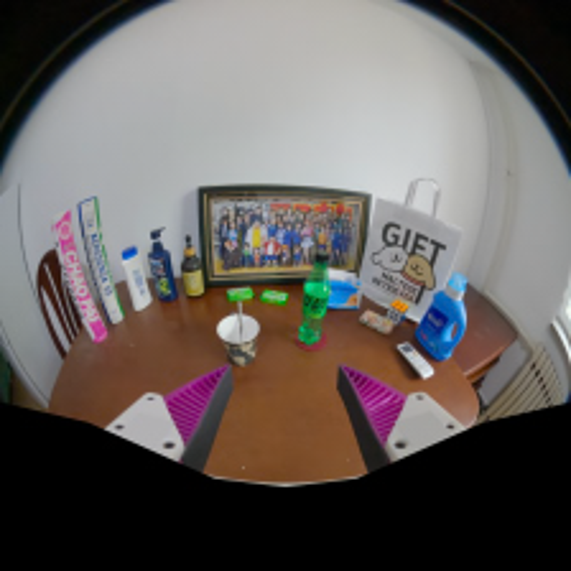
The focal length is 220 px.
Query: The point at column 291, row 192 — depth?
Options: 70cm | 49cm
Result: 70cm
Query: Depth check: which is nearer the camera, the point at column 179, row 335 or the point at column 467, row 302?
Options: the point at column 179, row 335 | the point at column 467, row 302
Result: the point at column 179, row 335
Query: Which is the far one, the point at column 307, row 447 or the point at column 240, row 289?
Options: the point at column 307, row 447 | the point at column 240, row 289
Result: the point at column 240, row 289
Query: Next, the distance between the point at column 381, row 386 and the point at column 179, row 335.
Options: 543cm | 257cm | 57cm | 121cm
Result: 57cm
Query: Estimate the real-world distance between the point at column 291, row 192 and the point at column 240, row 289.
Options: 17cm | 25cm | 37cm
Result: 37cm
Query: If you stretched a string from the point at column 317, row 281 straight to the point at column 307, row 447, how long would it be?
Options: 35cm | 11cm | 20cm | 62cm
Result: 35cm
